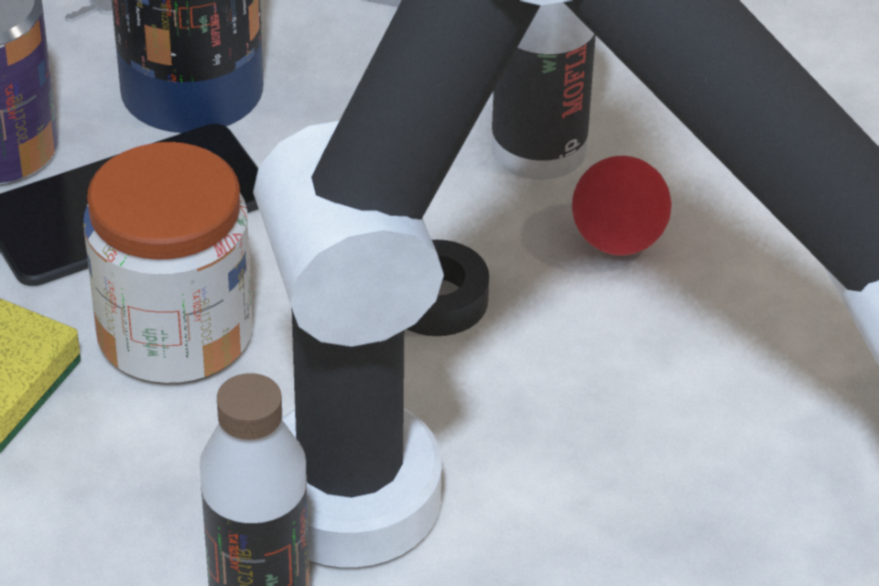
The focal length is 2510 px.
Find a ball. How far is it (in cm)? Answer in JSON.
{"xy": [621, 205], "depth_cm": 140.3}
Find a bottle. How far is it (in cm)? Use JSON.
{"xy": [254, 490], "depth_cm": 116.7}
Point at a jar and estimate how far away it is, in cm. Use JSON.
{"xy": [168, 262], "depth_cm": 130.0}
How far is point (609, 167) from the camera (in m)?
1.41
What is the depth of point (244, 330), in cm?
136.7
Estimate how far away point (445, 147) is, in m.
1.12
